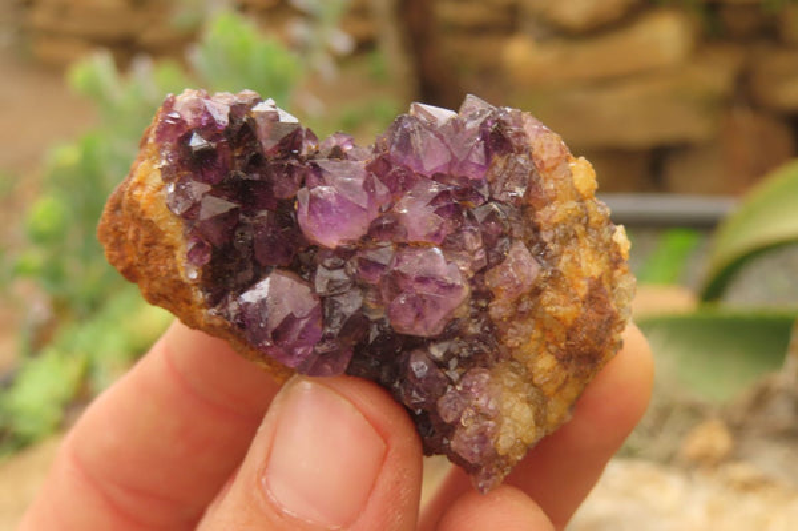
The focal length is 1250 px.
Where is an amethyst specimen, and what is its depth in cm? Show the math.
Pixel: (395, 258)
Edges: (136, 171), (619, 338)
Size in the image = √((619 - 136)² + (338 - 171)²) = 511 px
True size ≈ 6.4 cm
Depth = focal length · true size / size in the image = 1250 · 6.4 / 511 = 15.7 cm
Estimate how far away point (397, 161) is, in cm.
15.5
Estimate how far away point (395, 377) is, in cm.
15.8
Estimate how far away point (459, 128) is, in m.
0.156
